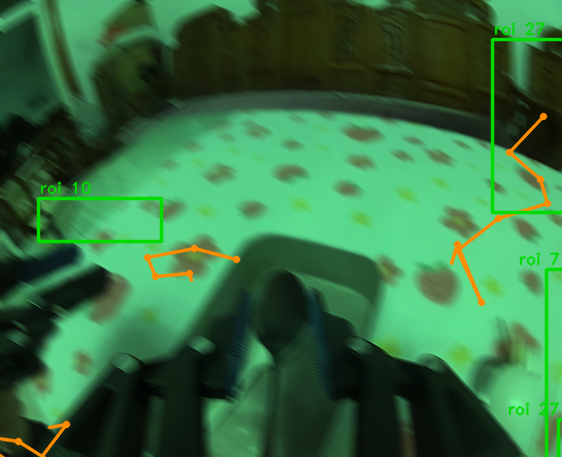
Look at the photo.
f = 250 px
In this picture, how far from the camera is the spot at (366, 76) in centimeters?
96.6
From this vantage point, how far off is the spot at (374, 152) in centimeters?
40.4
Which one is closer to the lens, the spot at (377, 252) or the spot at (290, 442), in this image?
spot at (290, 442)
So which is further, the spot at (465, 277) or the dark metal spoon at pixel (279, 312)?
spot at (465, 277)
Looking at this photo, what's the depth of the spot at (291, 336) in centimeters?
11.2
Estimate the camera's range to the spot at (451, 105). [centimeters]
82.1
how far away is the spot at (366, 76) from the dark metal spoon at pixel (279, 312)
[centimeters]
120.2
